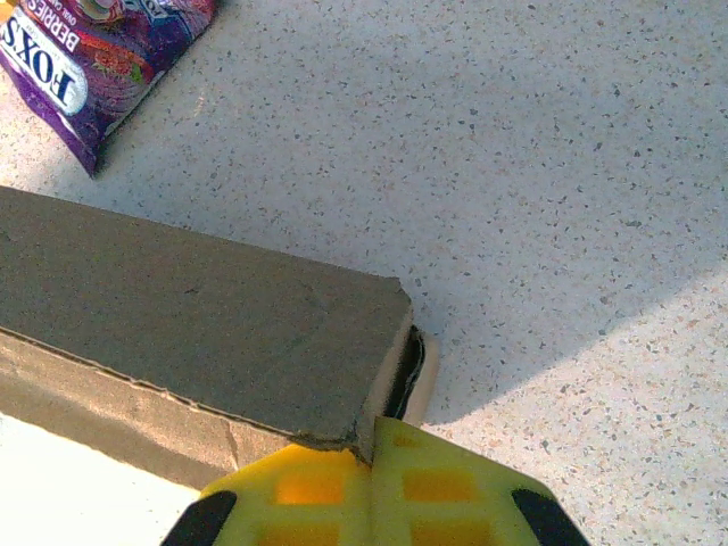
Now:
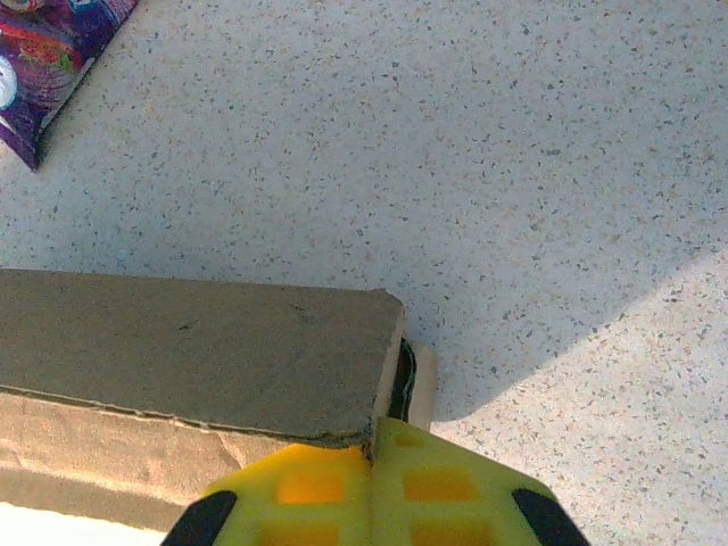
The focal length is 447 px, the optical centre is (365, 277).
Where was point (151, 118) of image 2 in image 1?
[214, 138]
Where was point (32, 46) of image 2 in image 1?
[107, 56]
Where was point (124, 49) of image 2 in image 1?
[195, 65]
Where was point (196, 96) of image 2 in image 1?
[262, 120]
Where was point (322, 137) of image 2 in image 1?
[389, 177]
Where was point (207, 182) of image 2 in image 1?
[264, 210]
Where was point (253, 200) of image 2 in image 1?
[309, 234]
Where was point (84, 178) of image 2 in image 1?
[140, 190]
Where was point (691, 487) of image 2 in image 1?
out of view
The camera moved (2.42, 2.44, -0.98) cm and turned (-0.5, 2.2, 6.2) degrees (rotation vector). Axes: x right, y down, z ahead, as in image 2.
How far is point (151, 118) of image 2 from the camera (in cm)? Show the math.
Same point in image 1: (214, 138)
Lens distortion: small
Corrected for the turn = (214, 138) rotated by (0.5, -2.2, -6.2) degrees = (180, 150)
Disparity in y = 150 - 118 = 32 px
Pixels from centre = 150 - 277 = -127 px
Depth = (focal length · move down - pixels from centre · move ahead) / disparity = (447 · 2.44 - (-127) · (-0.98)) / 32 = (1090.68 - 124.46) / 32 = 966.22 / 32 = 30.2 cm
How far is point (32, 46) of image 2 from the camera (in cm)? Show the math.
Same point in image 1: (107, 56)
Lens distortion: small
Corrected for the turn = (107, 56) rotated by (0.5, -2.2, -6.2) degrees = (59, 77)
Disparity in y = 77 - 46 = 31 px
Pixels from centre = 77 - 277 = -200 px
Depth = (focal length · move down - pixels from centre · move ahead) / disparity = (447 · 2.44 - (-200) · (-0.98)) / 31 = (1090.68 - 196) / 31 = 894.68 / 31 = 28.9 cm
